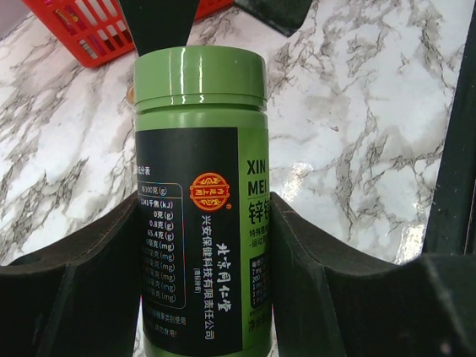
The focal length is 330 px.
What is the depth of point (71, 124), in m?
0.45
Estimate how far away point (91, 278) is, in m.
0.08
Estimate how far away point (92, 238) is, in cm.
9.2
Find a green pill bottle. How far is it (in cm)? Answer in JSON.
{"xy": [202, 142], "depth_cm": 10.1}
